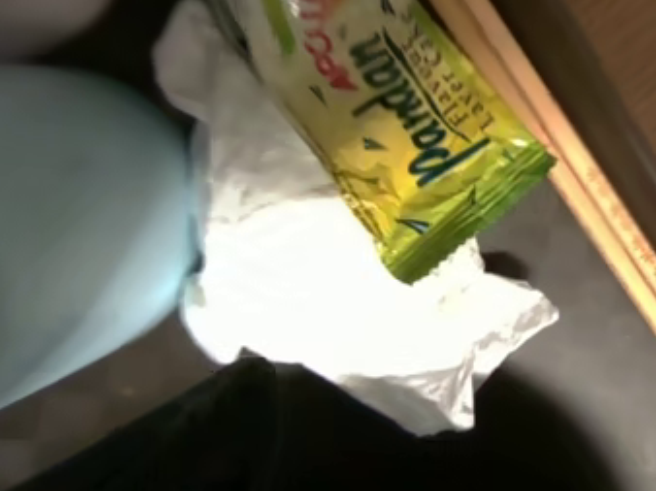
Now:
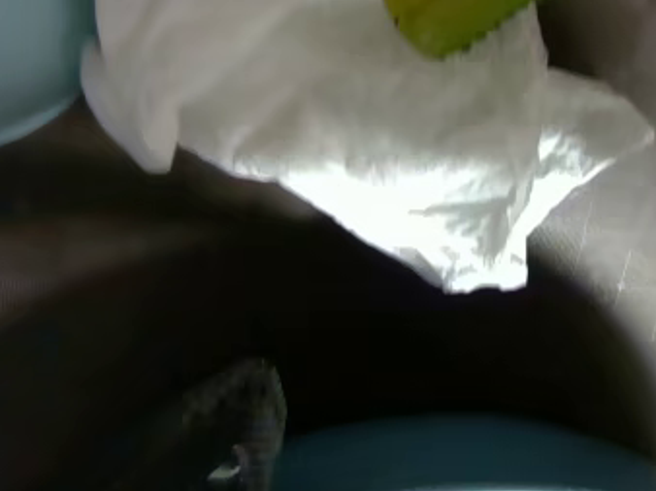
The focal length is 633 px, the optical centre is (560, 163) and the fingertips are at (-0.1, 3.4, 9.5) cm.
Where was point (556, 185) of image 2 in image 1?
[495, 353]
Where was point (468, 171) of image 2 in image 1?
[432, 349]
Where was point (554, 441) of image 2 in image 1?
out of view
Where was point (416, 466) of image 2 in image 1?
out of view
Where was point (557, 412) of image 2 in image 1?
out of view
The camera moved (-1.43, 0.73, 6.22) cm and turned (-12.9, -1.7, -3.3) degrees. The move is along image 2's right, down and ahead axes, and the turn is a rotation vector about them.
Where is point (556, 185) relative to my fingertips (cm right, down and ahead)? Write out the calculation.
Same point in image 1: (495, 353)
Lens distortion: small
Without the rotation = (495, 353) rotated by (12.9, 1.7, 3.3) degrees = (510, 202)
Disparity in x = 510 - 556 = -46 px
Pixels from centre = 510 - 560 = -50 px
Depth = (focal length * move right - pixels from centre * move ahead) / disparity = (633 * (-1.43) - (-50) * 6.22) / (-46) = (-905.19 - (-311)) / (-46) = -594.19 / (-46) = 12.9 cm
Right of the camera = (x - centre x) * depth / focal length = (556 - 560) * 12.9 / 633 = -0.1 cm
Down from the camera = (y - centre y) * depth / focal length = (185 - 163) * 12.9 / 633 = 0.4 cm
From the fingertips = (right, down, depth) - fingertips = (-0.1, 0.4, 12.9) - (-0.1, 3.4, 9.5) = (0.0, -3.0, 3.4) cm
Between the fingers? no
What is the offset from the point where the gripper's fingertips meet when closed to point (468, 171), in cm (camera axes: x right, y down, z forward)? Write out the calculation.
Same point in image 1: (432, 349)
Lens distortion: small
Without the rotation = (432, 349) rotated by (12.9, 1.7, 3.3) degrees = (450, 194)
Disparity in y = 194 - 171 = 23 px
Pixels from centre = 194 - 163 = 31 px
Depth = (focal length * move down - pixels from centre * move ahead) / disparity = (633 * 0.73 - 31 * 6.22) / 23 = (462.09 - 192.82) / 23 = 269.27 / 23 = 11.7 cm
Right of the camera = (x - centre x) * depth / focal length = (468 - 560) * 11.7 / 633 = -1.7 cm
Down from the camera = (y - centre y) * depth / focal length = (171 - 163) * 11.7 / 633 = 0.1 cm
From the fingertips = (right, down, depth) - fingertips = (-1.7, 0.1, 11.7) - (-0.1, 3.4, 9.5) = (-1.6, -3.3, 2.2) cm
Between the fingers? no
